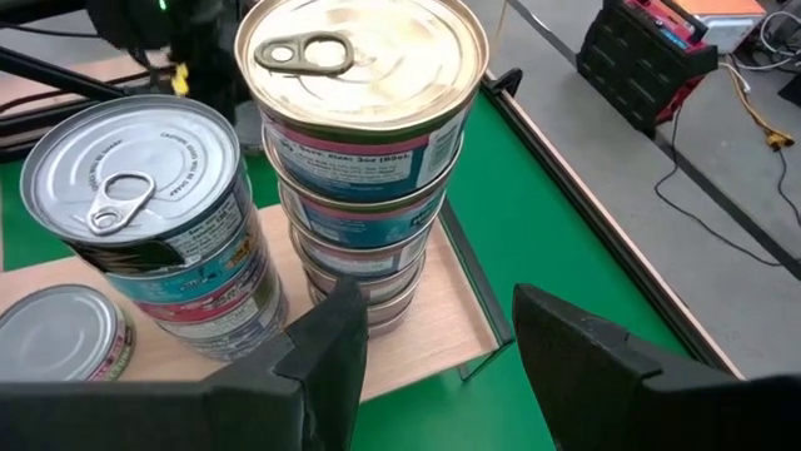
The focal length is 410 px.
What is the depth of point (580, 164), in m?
1.873
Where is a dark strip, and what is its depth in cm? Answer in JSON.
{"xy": [648, 286], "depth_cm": 53.5}
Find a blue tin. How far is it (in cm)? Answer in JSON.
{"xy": [179, 287], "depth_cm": 19.6}
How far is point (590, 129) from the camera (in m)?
2.004
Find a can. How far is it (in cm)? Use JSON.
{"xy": [363, 69], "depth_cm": 13.9}
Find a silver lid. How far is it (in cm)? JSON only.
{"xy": [129, 168], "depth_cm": 17.8}
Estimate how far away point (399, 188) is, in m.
0.151
